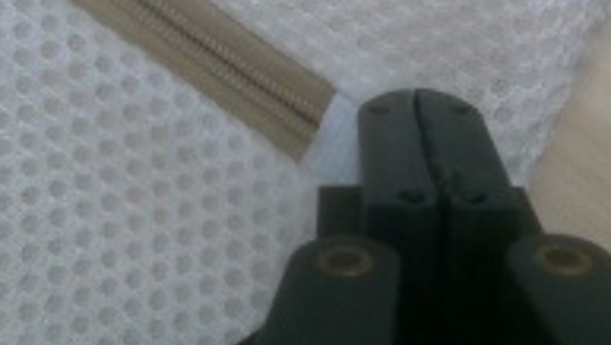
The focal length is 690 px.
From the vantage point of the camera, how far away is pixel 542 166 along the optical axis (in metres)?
0.106

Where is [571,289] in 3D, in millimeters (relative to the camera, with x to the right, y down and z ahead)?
(23, 10, 60)

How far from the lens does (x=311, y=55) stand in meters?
0.097

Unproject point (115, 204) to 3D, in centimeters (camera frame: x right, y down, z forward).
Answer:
(-2.7, 0.4, 10.1)

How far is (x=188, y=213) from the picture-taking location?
3.90 inches

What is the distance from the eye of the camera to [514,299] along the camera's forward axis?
63mm

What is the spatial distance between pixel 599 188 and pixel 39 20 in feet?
0.296

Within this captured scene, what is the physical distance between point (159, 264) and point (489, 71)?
2.10 inches

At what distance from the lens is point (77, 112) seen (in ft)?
0.332

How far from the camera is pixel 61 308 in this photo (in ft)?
0.334

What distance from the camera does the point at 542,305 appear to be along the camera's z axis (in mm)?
59

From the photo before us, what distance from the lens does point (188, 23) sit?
100 millimetres

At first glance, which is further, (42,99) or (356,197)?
(42,99)

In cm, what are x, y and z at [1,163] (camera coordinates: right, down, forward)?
(-4.4, -0.2, 10.2)

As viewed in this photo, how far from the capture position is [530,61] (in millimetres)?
93

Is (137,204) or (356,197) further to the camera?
(137,204)

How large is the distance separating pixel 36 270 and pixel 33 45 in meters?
0.032

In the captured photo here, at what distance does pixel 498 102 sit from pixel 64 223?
0.064m
